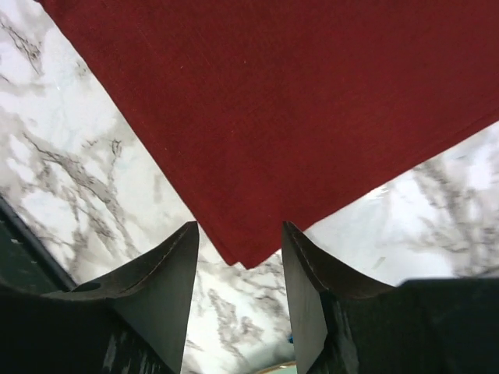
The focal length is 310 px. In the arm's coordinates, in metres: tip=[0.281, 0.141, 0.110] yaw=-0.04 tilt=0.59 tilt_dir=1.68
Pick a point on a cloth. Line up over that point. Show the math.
Cloth: pixel (276, 109)
Where the gripper would land: (254, 182)
Offset right in the image ≈ 0.016 m
Offset up in the image ≈ 0.053 m
Image right, in the arm's axes = (cos(yaw), sin(yaw)) = (cos(-0.04), sin(-0.04)) = (0.999, -0.040)
Image up, in the arm's axes = (-sin(yaw), cos(yaw)) = (0.040, 0.999)
Move = offset right * image right + offset up * image up = 0.016 * (0.999, -0.040) + 0.053 * (0.040, 0.999) = (0.018, 0.052) m
Goal = tip + move = (0.281, 0.141) + (0.018, 0.052) = (0.299, 0.193) m
Length of the move = sqrt(0.018^2 + 0.052^2) = 0.055 m
Lined up to begin with (within 0.02 m)? 0.055 >= 0.02, so no
